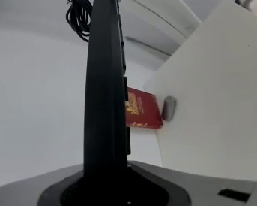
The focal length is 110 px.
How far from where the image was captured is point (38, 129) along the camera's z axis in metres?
0.271

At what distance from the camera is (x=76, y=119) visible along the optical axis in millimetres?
360

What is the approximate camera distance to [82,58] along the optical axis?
1.730 feet

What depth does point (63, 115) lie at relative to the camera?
341 millimetres

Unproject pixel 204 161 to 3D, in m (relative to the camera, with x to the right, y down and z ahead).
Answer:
(0.267, 0.194, 0.338)

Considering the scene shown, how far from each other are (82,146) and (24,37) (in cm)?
63.2

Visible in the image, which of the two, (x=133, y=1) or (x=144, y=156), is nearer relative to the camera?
(x=144, y=156)

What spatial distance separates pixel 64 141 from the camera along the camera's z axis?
30.2 cm

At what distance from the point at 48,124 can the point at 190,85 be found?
1.736ft

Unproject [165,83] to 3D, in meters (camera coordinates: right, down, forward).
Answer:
(0.180, -0.094, 0.537)

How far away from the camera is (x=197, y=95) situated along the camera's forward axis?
402 millimetres

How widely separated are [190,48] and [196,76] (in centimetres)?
12.7

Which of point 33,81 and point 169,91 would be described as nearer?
point 33,81

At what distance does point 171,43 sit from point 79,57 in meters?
1.013

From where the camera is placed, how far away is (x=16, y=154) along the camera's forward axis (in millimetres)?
201

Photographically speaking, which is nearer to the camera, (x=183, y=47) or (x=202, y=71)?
(x=202, y=71)

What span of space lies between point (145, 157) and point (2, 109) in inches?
21.64

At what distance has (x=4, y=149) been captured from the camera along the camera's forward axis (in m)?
0.186

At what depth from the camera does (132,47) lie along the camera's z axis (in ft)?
3.006

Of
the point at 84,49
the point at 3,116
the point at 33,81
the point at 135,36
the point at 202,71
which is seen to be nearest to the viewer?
the point at 3,116

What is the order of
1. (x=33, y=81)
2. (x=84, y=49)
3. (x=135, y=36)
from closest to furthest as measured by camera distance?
(x=33, y=81) → (x=84, y=49) → (x=135, y=36)

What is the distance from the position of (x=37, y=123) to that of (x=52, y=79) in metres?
0.193

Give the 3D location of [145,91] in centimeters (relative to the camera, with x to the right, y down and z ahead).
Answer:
(10.0, -6.7, 65.9)
